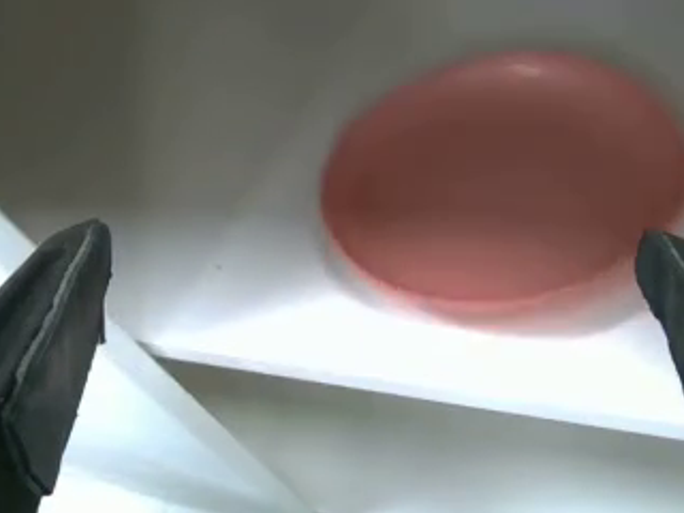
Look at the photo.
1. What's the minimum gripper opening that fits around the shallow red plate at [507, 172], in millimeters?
Approximately 183 mm
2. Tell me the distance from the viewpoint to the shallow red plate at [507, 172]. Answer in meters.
Approximately 0.372 m
